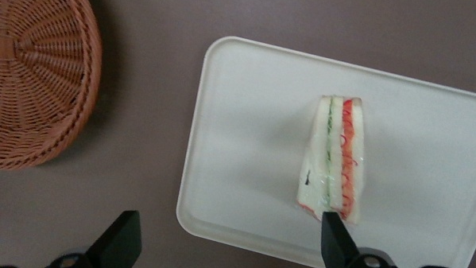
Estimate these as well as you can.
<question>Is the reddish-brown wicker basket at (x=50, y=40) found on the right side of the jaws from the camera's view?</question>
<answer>Nope</answer>
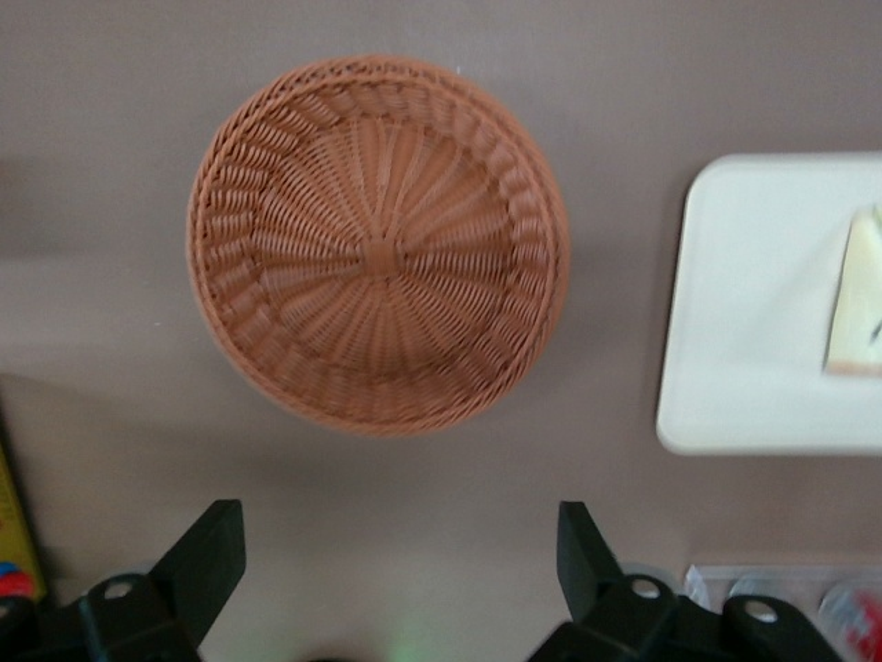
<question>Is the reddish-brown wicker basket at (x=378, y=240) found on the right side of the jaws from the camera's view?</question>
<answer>Nope</answer>
